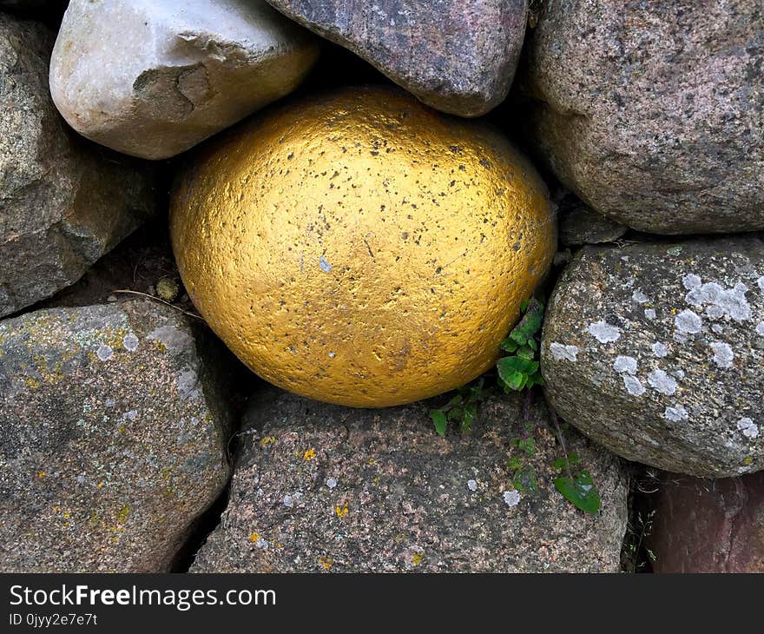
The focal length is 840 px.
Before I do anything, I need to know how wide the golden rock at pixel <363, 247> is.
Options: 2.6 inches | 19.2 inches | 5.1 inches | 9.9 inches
9.9 inches
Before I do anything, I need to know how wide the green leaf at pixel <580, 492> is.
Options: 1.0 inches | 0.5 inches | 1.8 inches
1.0 inches
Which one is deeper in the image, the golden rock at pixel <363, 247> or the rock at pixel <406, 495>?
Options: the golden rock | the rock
the rock
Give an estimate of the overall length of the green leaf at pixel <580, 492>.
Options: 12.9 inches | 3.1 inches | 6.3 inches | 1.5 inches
1.5 inches
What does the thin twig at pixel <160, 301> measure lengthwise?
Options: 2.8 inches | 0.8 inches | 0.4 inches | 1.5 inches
2.8 inches
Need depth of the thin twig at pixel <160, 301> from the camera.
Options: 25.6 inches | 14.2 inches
25.6 inches
